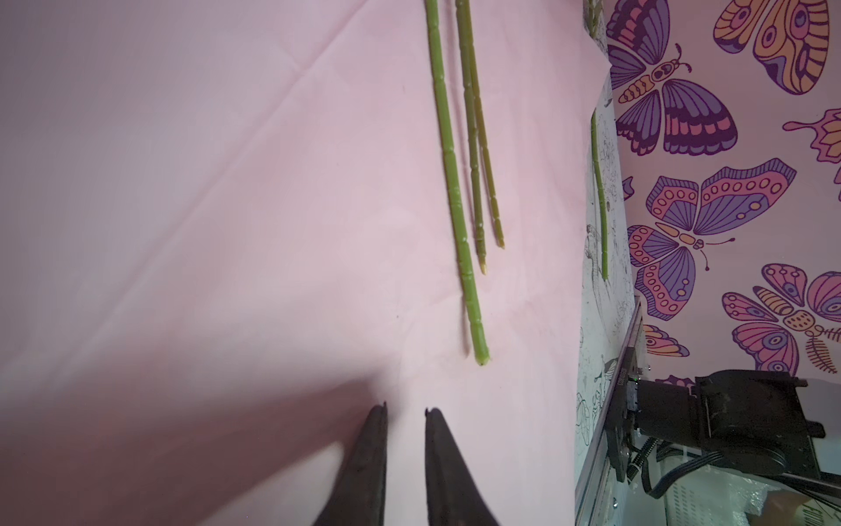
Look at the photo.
Does 6 inches of forward motion undershoot the stem near (451, 168), in terms of where the gripper's fingertips end up? (yes/no)
Answer: No.
State whether the stem near (451, 168) appears to the left or right of the gripper in the photo.
Answer: Right.
Considering only up and down in the image, which one takes the gripper away from the stem near (451, 168)?
Answer: Down.
